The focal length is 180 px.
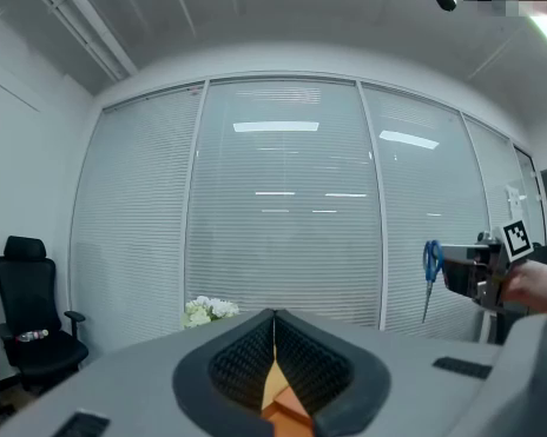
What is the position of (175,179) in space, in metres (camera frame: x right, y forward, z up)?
(-0.594, 0.982, 0.240)

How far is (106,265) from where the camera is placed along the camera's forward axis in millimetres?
897

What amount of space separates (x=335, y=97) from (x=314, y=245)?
1023 millimetres

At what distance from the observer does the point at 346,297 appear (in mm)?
864

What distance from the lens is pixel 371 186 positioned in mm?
962

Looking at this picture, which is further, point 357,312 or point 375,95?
point 375,95

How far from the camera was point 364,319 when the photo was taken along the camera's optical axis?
84.0 cm

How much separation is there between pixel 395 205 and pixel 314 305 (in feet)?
2.432

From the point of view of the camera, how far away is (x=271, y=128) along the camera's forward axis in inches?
40.57

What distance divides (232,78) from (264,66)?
259 mm

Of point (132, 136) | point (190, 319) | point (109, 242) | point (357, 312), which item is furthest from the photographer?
point (132, 136)

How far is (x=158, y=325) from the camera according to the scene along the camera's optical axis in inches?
32.95

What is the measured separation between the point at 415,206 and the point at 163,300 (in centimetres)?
161.2

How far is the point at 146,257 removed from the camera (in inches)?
35.64

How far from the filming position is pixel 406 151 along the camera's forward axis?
1005 mm

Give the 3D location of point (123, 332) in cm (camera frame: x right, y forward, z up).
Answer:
(-99.2, 82.5, -75.6)

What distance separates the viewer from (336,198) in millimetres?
953

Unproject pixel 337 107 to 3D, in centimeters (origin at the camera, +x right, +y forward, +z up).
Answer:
(43.3, 105.8, 74.4)

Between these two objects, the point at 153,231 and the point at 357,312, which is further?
the point at 153,231

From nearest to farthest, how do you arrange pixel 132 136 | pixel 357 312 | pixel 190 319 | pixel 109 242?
pixel 190 319 < pixel 357 312 < pixel 109 242 < pixel 132 136

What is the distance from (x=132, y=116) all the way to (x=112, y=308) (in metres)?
1.457

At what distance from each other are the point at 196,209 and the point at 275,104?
33.10 inches

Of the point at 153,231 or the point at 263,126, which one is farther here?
the point at 263,126
